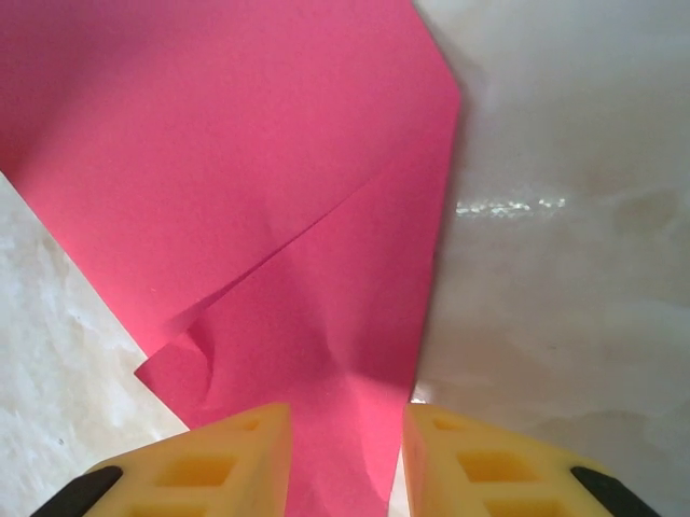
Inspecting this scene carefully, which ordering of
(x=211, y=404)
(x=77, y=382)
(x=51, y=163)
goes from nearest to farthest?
(x=211, y=404), (x=51, y=163), (x=77, y=382)

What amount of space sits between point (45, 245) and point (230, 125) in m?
0.12

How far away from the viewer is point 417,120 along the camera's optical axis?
0.09 meters

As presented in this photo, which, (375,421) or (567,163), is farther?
(375,421)

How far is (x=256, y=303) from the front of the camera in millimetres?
120

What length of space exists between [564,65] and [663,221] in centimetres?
3.2

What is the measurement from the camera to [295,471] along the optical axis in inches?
4.93

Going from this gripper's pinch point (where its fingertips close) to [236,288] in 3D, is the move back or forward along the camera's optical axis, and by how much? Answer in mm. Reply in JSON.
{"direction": "forward", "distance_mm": 30}

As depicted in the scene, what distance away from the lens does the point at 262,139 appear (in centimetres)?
10.7

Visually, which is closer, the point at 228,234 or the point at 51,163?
the point at 228,234

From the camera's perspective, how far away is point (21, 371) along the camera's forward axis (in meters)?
0.21

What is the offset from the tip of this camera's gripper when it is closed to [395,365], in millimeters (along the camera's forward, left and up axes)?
(7, -11, 11)

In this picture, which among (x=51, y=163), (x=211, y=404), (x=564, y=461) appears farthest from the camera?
(x=51, y=163)

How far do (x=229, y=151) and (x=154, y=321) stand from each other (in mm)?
70

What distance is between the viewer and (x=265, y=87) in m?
0.10

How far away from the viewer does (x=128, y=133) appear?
13.1 centimetres

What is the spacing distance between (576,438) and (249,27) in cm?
11.7

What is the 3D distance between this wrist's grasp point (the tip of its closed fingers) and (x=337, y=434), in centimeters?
2.3

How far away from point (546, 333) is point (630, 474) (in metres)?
0.03

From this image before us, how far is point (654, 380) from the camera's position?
0.246 ft

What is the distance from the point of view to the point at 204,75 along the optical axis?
113mm

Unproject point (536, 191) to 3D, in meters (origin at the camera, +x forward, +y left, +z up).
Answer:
(0.079, -0.036, 0.014)

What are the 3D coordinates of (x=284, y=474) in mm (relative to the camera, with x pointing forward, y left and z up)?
(86, 12, -43)

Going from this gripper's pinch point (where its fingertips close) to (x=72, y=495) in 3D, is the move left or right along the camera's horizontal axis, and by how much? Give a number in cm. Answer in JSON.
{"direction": "left", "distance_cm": 3.8}

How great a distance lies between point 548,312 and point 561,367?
11 millimetres

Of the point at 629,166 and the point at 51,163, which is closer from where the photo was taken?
the point at 629,166

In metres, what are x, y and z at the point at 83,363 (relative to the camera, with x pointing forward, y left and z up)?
(0.180, 0.112, -0.043)
